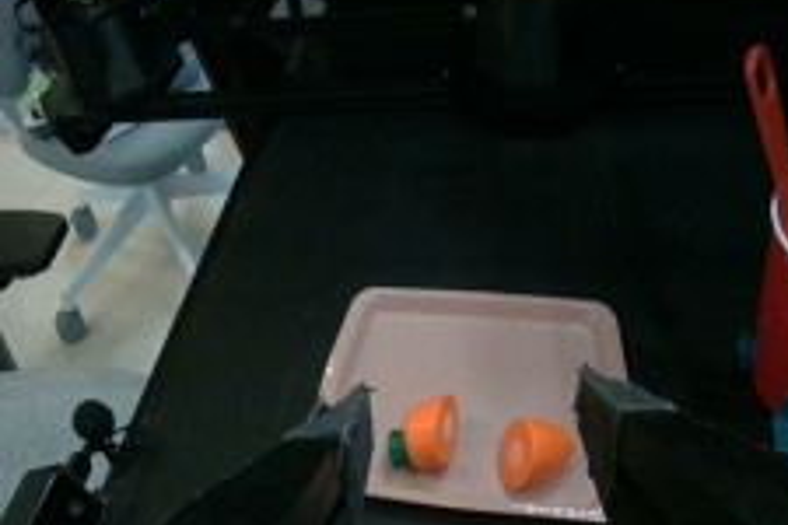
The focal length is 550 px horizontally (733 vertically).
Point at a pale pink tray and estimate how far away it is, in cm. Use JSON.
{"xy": [502, 358], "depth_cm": 41.5}
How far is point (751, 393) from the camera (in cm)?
38.4
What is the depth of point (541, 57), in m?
0.611
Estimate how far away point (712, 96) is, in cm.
62.1
